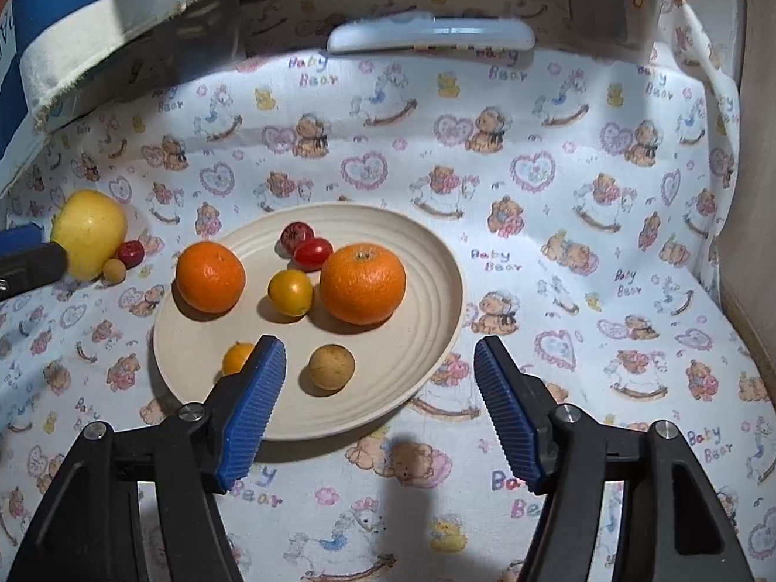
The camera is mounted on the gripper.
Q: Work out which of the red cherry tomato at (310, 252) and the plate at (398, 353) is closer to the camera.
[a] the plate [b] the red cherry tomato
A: a
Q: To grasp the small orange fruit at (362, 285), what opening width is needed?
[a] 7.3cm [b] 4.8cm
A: b
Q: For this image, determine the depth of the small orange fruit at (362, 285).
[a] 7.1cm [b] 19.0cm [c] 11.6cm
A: b
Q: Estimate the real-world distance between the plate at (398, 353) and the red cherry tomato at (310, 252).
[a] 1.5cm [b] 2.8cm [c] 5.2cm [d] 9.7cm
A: d
